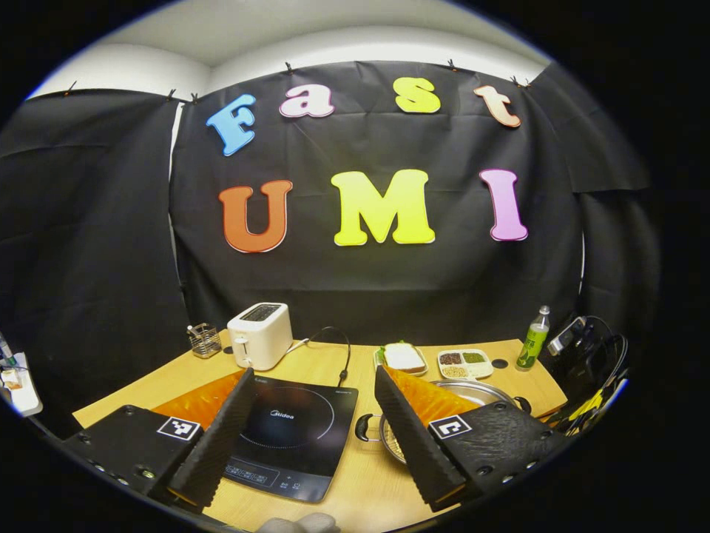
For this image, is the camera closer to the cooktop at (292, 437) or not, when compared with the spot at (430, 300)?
Yes

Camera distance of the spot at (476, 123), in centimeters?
It's roughly 69.8 cm from the lens.

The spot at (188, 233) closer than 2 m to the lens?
Yes

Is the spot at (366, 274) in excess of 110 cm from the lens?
No

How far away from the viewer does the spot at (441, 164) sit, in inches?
The depth is 29.7 in.

